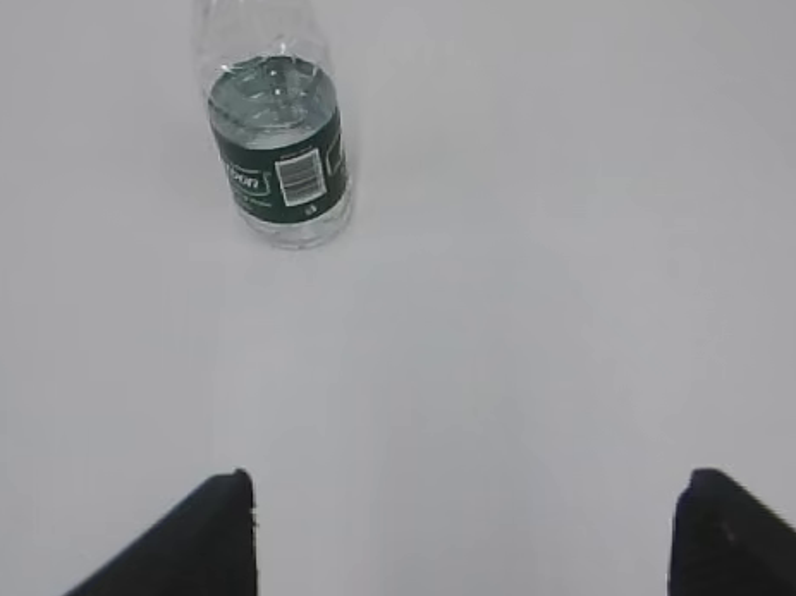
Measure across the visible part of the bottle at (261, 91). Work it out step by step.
Real size ≈ 5.5 cm
Edge pixels: (207, 105), (334, 73)
Apparent size = sqrt((334 - 207)^2 + (105 - 73)^2) = 131 px
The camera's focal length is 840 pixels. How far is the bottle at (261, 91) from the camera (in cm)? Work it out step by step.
Depth = focal length * real size / apparent size = 840 * 5.5 / 131 = 35.3 cm
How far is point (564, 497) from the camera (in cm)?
36.5
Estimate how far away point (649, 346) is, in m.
0.409
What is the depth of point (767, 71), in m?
0.521
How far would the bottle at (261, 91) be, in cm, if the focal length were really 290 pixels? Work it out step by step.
Depth = focal length * real size / apparent size = 290 * 5.5 / 131 = 12.2 cm
